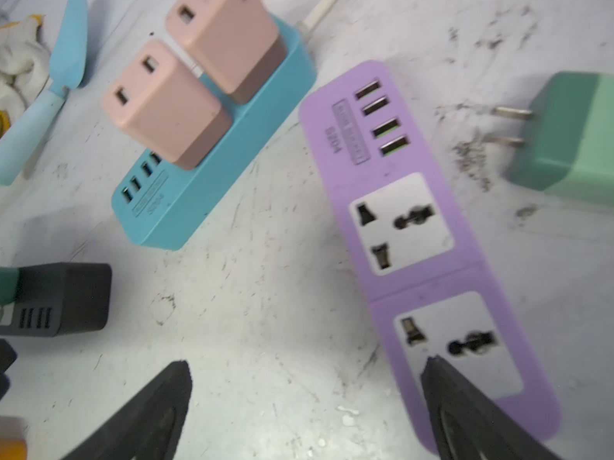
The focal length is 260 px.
Q1. Let me know the depth of the spot at pixel (366, 239).
A1. Around 117 mm.

Q2. I'd like the distance from the camera to the spot at pixel (396, 374).
A2. 106 mm from the camera.

Q3. Depth of the spot at pixel (305, 417) from the viewer?
A3. About 145 mm from the camera.

Q4. Is the spot at pixel (135, 247) at less than 280 mm from the camera?
A4. yes

Q5. Tell me if the spot at pixel (163, 259) is nearer to the camera than 300 mm.
A5. yes

